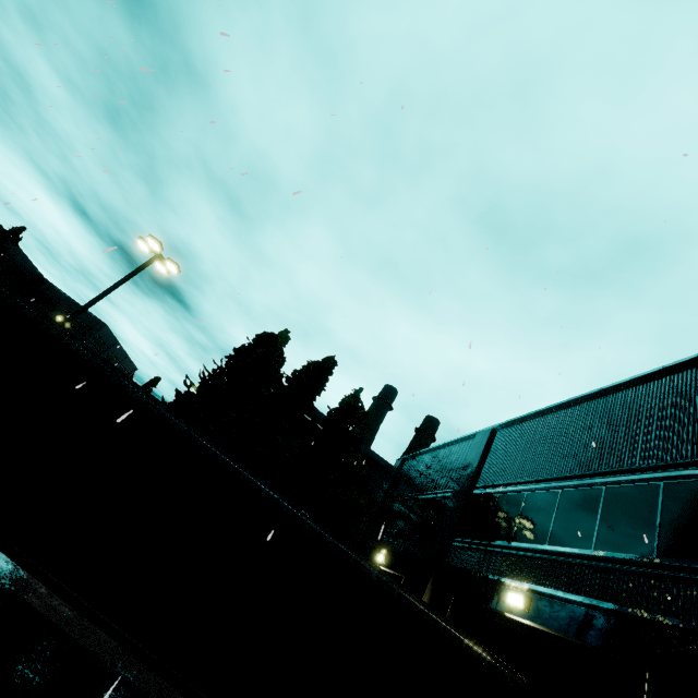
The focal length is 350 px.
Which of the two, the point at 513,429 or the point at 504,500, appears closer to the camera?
the point at 504,500

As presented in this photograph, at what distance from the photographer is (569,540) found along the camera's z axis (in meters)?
7.29

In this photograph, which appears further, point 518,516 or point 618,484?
point 518,516

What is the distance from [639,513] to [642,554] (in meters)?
0.77

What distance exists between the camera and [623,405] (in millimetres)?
8227

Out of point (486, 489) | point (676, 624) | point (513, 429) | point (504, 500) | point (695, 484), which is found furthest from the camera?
point (513, 429)

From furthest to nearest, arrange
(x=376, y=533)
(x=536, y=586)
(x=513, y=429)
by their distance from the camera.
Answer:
(x=376, y=533) > (x=513, y=429) > (x=536, y=586)

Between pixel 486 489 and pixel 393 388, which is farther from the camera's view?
pixel 393 388

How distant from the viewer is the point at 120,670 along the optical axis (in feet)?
20.6

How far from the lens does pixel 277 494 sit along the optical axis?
19.0 feet

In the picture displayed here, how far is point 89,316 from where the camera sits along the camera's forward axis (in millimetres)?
70062

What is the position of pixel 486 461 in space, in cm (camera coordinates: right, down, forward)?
(472, 386, 1195)

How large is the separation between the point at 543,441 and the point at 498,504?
7.33 ft

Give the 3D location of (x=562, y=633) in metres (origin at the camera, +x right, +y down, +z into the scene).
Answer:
(3.68, 4.90, 6.02)

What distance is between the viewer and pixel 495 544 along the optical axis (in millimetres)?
8953

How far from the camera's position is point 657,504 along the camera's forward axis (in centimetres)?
621

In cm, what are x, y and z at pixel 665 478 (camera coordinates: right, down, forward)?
(573, 234, 631)

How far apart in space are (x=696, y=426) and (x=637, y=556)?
2.61 meters

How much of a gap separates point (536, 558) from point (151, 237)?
1882 cm

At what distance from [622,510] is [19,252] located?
88.6m

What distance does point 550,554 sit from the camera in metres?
7.33

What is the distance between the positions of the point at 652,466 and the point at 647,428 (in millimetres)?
974

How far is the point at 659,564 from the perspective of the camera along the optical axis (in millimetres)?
5465
